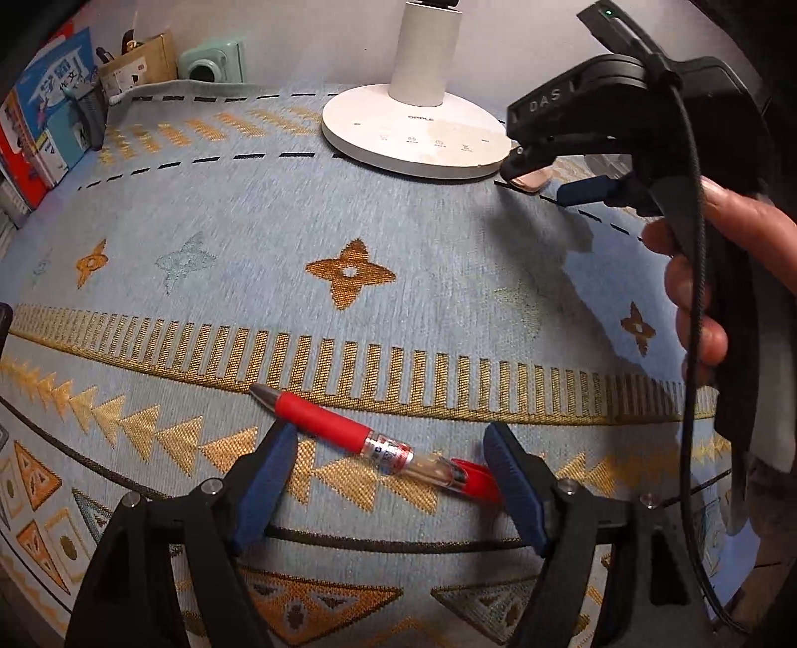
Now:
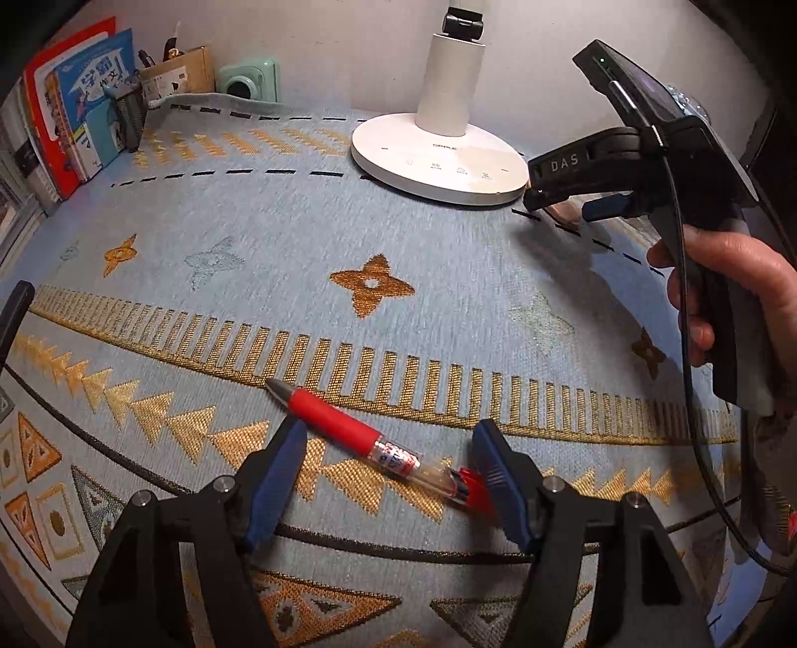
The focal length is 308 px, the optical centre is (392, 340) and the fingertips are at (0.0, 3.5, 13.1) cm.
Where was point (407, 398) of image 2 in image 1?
[394, 392]
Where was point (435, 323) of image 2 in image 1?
[418, 310]
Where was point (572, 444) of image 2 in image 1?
[562, 428]
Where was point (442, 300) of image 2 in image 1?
[424, 285]
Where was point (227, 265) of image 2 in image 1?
[199, 264]
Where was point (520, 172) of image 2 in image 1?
[501, 142]
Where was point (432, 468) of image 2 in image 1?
[426, 459]
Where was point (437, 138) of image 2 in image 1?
[413, 109]
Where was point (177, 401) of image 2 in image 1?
[164, 413]
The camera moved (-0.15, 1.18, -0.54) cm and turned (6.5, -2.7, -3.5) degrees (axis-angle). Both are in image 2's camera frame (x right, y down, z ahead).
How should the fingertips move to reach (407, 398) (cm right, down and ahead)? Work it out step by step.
Same point in image 1: (394, 392)
Lens distortion: small
Without the rotation = (394, 392) rotated by (-6.5, 2.7, 3.5) degrees = (404, 429)
Shift in y = 429 - 398 = 31 px
Pixels from centre = 429 - 340 = 89 px
Depth = (focal length × move down - pixels from centre × move ahead) / shift = (308 × 1.18 - 89 × (-0.54)) / 31 = (363.44 - (-48.06)) / 31 = 411.5 / 31 = 13.3 cm
Right of the camera = (x - centre x) × depth / focal length = (407 - 392) × 13.3 / 308 = 0.6 cm
Down from the camera = (y - centre y) × depth / focal length = (398 - 340) × 13.3 / 308 = 2.5 cm
Offset = (right, down, depth) - fingertips = (0.6, 2.5, 13.3) - (0.0, 3.5, 13.1) = (0.6, -1.0, 0.2) cm
Between the fingers? yes
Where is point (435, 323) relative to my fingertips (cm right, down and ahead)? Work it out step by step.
Same point in image 1: (418, 310)
Lens distortion: small
Without the rotation = (418, 310) rotated by (-6.5, 2.7, 3.5) degrees = (433, 347)
Shift in y = 347 - 323 = 24 px
Pixels from centre = 347 - 340 = 7 px
Depth = (focal length × move down - pixels from centre × move ahead) / shift = (308 × 1.18 - 7 × (-0.54)) / 24 = (363.44 - (-3.78)) / 24 = 367.22 / 24 = 15.3 cm
Right of the camera = (x - centre x) × depth / focal length = (435 - 392) × 15.3 / 308 = 2.1 cm
Down from the camera = (y - centre y) × depth / focal length = (323 - 340) × 15.3 / 308 = -0.8 cm
Offset = (right, down, depth) - fingertips = (2.1, -0.8, 15.3) - (0.0, 3.5, 13.1) = (2.1, -4.3, 2.2) cm
Between the fingers? no
